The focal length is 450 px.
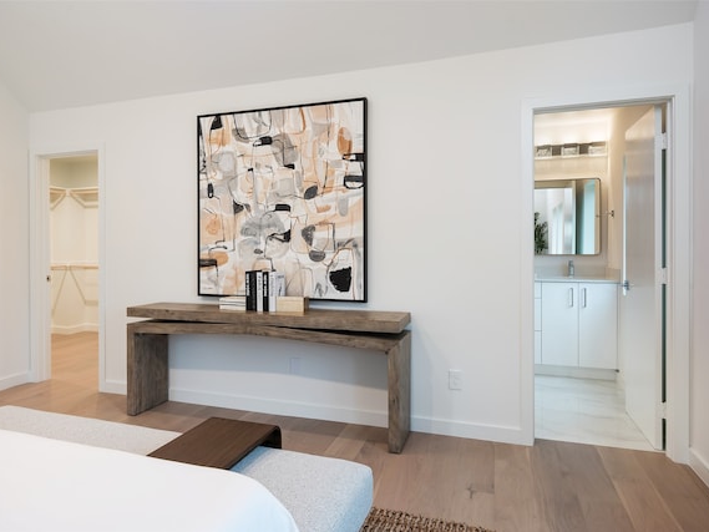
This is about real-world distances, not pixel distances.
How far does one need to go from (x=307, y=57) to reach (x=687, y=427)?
296cm

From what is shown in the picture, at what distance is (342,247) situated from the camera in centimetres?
288

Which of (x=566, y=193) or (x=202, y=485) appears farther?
(x=566, y=193)

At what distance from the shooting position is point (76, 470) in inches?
37.6

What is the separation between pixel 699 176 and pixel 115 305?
3823 millimetres

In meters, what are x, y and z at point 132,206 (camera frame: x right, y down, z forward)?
(-1.69, -0.46, 3.42)

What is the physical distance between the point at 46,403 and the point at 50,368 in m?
0.80

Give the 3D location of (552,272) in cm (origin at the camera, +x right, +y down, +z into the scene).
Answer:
(197, 6, 454)

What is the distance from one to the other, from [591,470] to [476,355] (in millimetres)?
783

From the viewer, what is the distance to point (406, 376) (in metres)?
2.61

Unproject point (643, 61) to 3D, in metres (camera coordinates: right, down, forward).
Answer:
(1.51, -1.07, 2.40)

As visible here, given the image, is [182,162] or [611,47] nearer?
[611,47]

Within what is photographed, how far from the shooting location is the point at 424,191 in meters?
2.75

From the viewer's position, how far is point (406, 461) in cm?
236

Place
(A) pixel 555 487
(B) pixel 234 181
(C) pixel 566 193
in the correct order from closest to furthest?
(A) pixel 555 487, (B) pixel 234 181, (C) pixel 566 193

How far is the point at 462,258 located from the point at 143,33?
8.12ft

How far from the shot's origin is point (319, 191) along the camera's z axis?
2904 mm

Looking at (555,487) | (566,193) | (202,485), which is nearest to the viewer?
(202,485)

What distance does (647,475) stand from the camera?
2.24m

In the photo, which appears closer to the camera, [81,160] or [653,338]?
[653,338]

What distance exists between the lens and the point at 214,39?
111 inches

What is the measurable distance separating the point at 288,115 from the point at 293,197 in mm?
542

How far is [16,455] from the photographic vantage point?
100 cm
